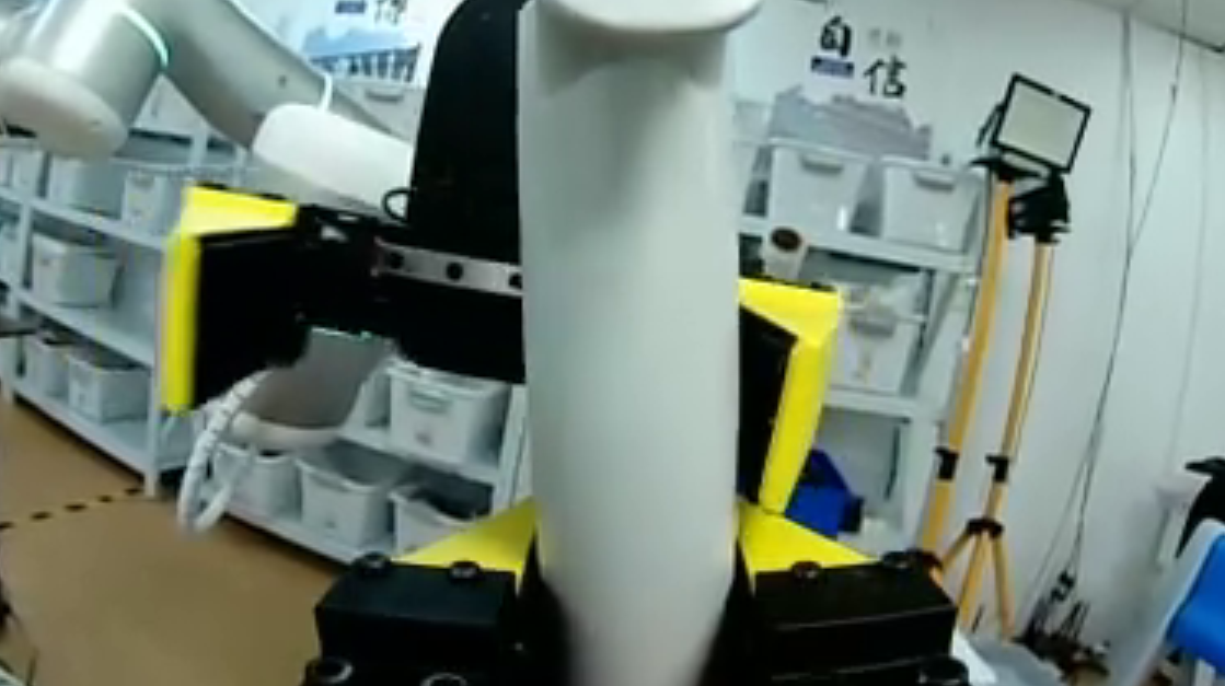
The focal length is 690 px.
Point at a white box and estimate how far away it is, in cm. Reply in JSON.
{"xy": [441, 418], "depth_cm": 180.8}
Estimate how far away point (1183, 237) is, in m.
2.184
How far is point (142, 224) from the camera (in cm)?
208.1
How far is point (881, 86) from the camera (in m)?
2.386
